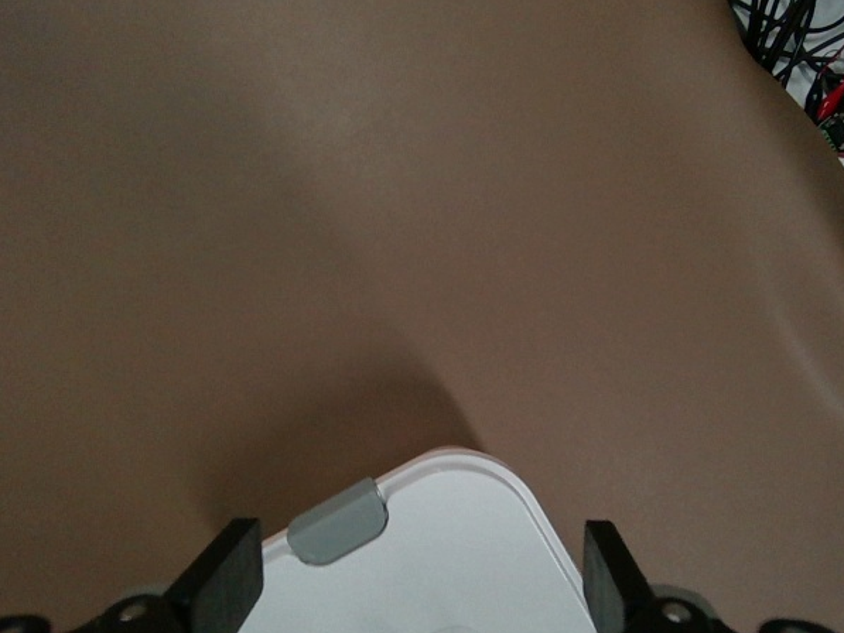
The grey clip at (349, 519) right of the gripper?
no
What's the along-axis gap between the gripper tips and the grey clip at (349, 519)?
176mm
Tell me if the tool tip is pointed at the lid at (438, 570) with no more than 50mm of miss.
no
What is the depth value of the lid at (438, 570)?
354mm
